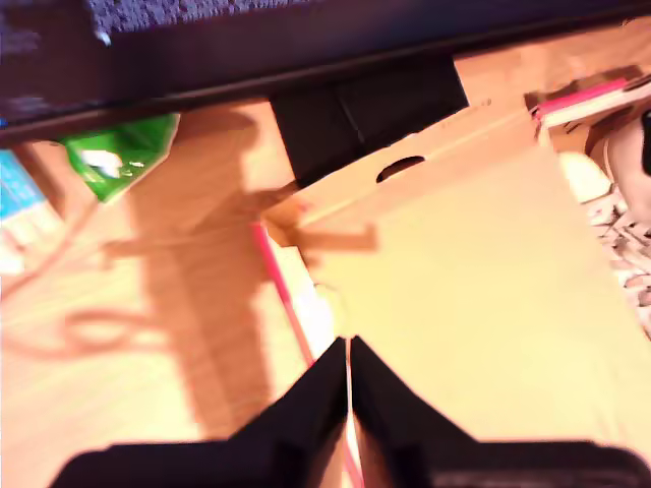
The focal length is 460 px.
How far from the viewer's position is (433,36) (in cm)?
30.6

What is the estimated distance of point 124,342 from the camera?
35.1 cm

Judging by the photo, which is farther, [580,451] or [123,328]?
[123,328]

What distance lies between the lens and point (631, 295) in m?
0.44

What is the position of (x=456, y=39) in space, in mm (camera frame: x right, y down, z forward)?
(81, -147, 316)

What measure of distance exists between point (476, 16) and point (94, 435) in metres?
0.39

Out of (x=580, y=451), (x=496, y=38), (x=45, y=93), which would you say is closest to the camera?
(x=580, y=451)

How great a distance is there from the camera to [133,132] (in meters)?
0.36

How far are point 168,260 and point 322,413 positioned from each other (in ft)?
1.02

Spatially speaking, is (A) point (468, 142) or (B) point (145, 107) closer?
(B) point (145, 107)

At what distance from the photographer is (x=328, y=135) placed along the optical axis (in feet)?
1.34

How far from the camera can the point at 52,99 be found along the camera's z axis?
0.781 ft

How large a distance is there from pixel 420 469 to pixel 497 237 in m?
0.39

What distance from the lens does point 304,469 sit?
7.2cm

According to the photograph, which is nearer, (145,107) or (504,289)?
(145,107)

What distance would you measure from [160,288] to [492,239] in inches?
11.25

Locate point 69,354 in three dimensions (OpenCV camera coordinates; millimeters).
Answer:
(-198, 75, 342)

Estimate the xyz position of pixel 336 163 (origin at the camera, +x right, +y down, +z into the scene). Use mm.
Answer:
(-1, -80, 405)

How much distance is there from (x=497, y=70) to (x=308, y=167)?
22.4cm

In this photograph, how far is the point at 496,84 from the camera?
1.507 ft

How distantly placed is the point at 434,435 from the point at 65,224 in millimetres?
366

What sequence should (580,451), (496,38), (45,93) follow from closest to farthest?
(580,451)
(45,93)
(496,38)

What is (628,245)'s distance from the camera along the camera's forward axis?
448 mm
